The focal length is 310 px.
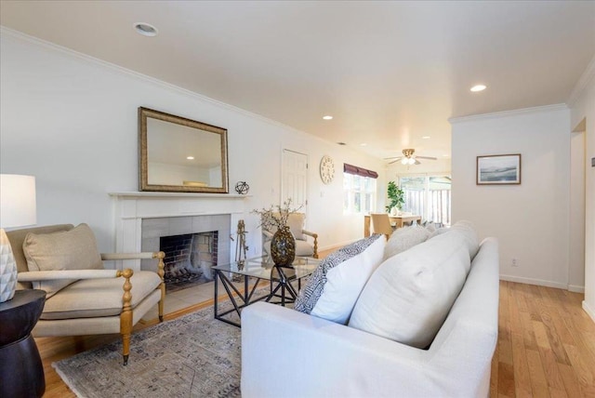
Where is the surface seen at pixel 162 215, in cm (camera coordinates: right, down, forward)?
(-143, 17, 323)

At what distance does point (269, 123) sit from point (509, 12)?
127 inches

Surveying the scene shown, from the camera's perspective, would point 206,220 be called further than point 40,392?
Yes

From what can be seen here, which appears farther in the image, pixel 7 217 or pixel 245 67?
pixel 245 67

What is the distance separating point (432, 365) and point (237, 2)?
211cm

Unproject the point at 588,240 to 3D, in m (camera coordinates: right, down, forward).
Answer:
(2.81, 0.40, 2.95)

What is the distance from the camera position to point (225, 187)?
153 inches

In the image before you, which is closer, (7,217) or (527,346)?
(7,217)

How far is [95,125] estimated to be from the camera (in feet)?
8.94

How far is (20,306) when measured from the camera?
147 cm

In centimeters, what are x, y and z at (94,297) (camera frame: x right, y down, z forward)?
(-127, 61, 191)

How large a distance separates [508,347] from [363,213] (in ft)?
19.0

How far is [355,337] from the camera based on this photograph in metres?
1.01

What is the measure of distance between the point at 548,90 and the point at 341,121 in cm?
243

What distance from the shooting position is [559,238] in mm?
3807

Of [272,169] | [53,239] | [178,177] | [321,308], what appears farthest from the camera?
[272,169]

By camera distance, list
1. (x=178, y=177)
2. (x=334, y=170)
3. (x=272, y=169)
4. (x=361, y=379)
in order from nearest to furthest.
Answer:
(x=361, y=379)
(x=178, y=177)
(x=272, y=169)
(x=334, y=170)

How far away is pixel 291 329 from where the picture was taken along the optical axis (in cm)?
113

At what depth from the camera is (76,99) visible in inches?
102

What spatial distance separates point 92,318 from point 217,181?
2.15 meters

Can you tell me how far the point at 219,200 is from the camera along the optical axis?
386 centimetres

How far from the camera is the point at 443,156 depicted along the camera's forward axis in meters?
8.00

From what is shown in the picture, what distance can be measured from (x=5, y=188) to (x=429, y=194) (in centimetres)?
901
